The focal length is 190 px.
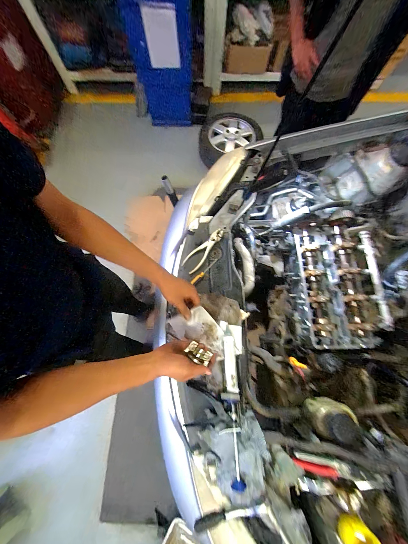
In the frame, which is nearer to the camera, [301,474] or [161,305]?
[301,474]

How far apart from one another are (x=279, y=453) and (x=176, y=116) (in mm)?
2295

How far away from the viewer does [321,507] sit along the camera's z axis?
0.478 m

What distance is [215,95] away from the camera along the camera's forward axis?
77.30 inches

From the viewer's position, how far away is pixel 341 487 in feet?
1.583

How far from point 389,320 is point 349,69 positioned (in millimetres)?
1029

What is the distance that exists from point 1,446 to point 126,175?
88.58 inches

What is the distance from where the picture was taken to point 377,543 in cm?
43.1

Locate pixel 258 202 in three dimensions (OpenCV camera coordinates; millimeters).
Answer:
(289, -367, 1012)

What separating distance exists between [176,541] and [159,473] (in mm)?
308

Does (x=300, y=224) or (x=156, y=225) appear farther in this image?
(x=156, y=225)

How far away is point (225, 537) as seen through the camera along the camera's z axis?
527 millimetres

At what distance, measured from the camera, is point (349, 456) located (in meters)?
0.486

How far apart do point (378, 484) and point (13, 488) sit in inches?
75.63

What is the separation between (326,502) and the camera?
48.2cm

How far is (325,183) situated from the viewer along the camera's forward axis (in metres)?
0.897

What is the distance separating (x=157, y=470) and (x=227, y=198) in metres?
1.822

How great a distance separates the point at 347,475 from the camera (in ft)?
1.565

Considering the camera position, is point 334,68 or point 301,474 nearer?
point 301,474

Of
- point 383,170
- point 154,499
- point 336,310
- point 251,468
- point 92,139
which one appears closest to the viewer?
point 251,468

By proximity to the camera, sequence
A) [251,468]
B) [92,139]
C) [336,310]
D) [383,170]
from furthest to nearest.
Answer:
[92,139] > [383,170] > [336,310] > [251,468]

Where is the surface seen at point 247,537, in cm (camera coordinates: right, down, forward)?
(10.4, 64.4, 46.5)

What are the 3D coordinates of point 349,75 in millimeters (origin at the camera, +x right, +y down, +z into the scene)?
(648, -875, 854)
